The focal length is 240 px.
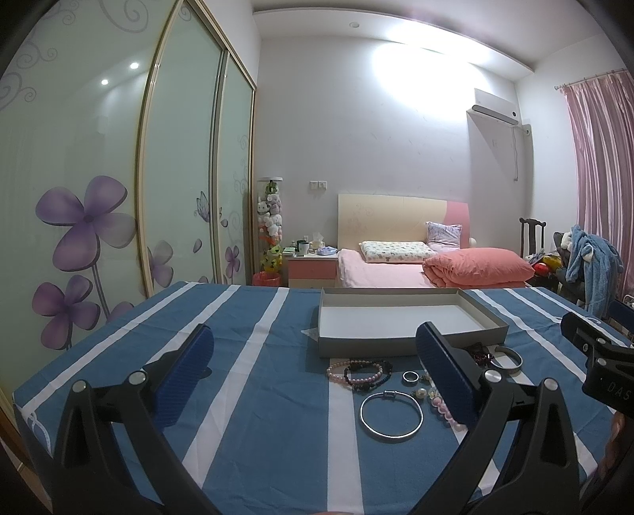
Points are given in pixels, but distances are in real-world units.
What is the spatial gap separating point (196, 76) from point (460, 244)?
2.74m

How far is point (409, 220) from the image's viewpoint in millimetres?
2293

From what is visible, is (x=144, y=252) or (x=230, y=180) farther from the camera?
(x=230, y=180)

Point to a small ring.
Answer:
(410, 376)

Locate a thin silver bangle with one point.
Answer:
(391,415)

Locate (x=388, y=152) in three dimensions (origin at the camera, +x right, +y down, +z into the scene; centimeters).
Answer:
(73.6, -107.6, 223.0)

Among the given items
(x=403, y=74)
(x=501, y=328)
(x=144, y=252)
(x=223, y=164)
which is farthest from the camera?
(x=403, y=74)

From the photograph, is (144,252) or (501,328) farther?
(144,252)

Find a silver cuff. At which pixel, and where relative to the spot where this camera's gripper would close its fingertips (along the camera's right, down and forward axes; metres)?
(505, 359), offset (0.291, 0.120, 0.134)

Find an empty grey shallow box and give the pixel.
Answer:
(408, 341)

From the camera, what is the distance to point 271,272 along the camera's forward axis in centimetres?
226.5

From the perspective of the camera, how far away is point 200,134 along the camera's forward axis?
1.25 meters

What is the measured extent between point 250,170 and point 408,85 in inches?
77.90

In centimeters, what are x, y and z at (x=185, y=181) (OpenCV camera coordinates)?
(-72.8, -43.1, 117.1)

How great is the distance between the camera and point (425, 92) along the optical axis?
2046mm

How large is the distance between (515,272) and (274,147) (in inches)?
91.98

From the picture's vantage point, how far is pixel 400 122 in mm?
2150

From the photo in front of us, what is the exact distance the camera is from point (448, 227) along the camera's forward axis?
7.237ft

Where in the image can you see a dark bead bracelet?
(359, 371)

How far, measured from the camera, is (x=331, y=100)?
2132 millimetres

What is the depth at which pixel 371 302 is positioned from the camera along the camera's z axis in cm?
49.3

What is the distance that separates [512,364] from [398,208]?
219.9 cm
